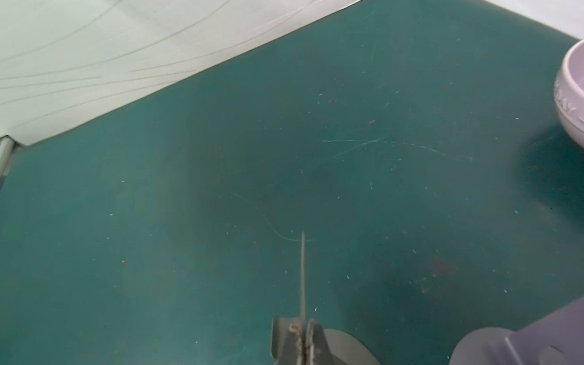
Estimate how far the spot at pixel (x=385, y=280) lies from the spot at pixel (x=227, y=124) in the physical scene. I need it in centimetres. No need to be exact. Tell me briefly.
roughly 26 cm
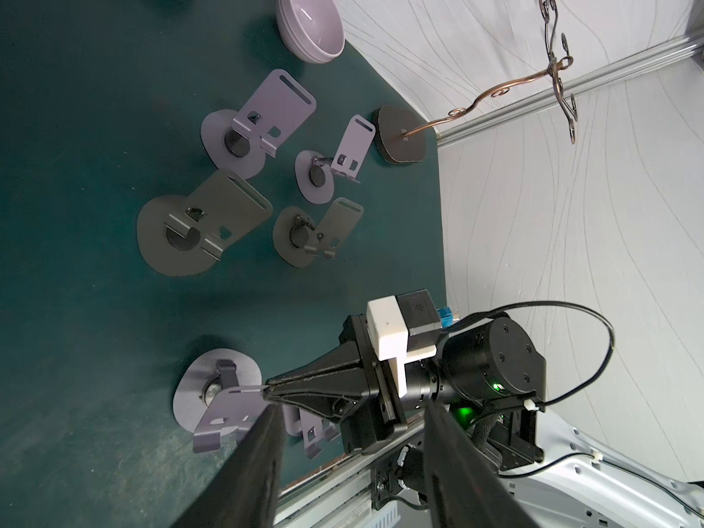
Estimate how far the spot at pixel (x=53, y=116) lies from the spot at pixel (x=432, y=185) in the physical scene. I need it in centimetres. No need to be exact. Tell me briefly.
roughly 75 cm
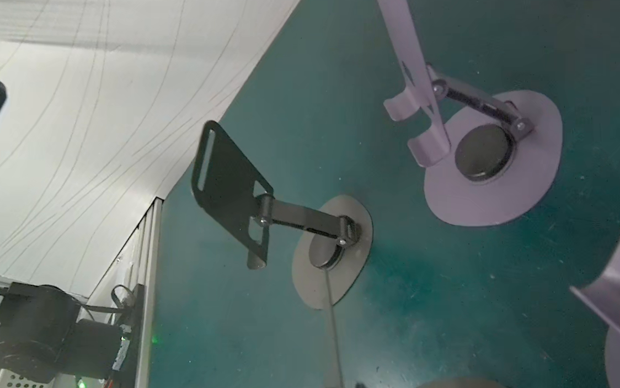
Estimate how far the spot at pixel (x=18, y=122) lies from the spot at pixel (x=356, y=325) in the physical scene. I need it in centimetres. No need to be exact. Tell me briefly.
roughly 66 cm
